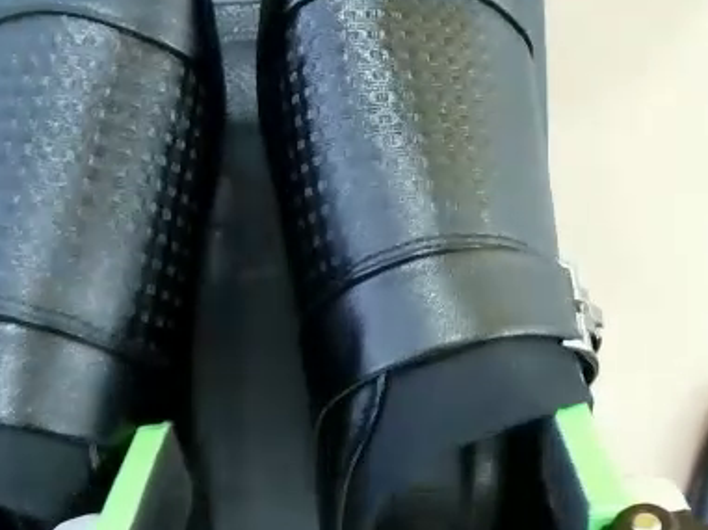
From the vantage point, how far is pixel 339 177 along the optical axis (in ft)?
0.435

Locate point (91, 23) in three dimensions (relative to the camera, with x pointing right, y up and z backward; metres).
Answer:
(-0.061, 0.055, -0.141)

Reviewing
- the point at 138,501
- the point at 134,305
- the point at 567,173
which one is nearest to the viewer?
the point at 138,501

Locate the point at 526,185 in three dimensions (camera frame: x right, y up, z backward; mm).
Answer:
(36, 16, -136)

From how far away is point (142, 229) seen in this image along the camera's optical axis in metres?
0.139

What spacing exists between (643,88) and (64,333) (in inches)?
12.88

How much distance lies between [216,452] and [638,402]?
9.06 inches

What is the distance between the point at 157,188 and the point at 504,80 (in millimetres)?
80

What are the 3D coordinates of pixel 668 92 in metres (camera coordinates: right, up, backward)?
(0.178, 0.096, -0.345)

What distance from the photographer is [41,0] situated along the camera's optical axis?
140 mm

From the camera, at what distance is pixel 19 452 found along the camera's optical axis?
0.120m

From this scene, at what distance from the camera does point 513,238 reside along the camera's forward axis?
128 mm

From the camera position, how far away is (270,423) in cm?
23.6

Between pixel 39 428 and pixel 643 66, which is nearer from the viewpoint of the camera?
pixel 39 428

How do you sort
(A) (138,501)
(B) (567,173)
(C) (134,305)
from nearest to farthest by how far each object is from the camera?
(A) (138,501) → (C) (134,305) → (B) (567,173)

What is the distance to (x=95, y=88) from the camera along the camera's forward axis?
14.0 cm

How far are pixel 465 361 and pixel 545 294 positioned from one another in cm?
2.1

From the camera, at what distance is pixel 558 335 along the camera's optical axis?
123mm

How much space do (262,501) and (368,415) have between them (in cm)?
14.6

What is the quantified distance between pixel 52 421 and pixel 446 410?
76 mm

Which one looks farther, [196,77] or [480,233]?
[196,77]

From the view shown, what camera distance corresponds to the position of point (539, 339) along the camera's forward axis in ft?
0.399

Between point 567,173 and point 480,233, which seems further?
point 567,173
